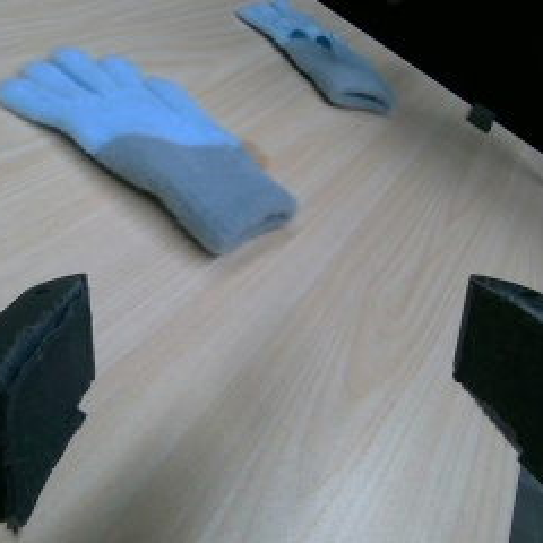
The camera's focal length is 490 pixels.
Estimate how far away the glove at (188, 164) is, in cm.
22.5
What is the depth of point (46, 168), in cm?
19.0
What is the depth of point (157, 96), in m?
0.238
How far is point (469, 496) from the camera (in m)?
0.165
